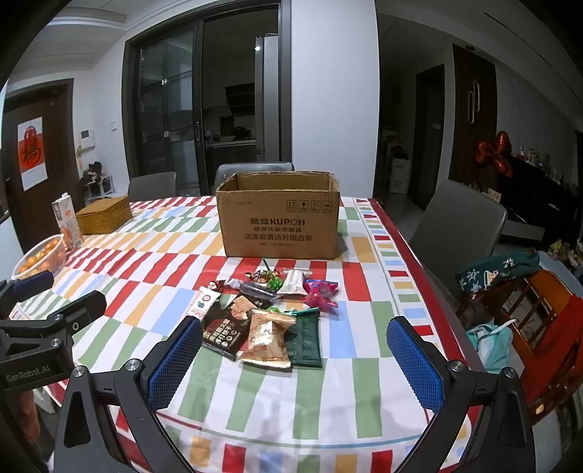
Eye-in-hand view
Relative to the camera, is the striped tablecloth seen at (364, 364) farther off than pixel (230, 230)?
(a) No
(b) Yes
(a) No
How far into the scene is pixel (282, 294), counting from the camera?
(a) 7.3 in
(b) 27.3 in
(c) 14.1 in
(c) 14.1 in
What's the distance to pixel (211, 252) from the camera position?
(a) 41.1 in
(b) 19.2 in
(b) 19.2 in
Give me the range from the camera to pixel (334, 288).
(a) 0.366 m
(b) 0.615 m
(a) 0.366 m
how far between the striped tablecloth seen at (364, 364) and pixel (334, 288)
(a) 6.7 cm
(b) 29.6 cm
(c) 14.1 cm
(c) 14.1 cm
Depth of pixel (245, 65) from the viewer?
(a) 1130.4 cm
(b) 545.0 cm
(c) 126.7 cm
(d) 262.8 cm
(d) 262.8 cm
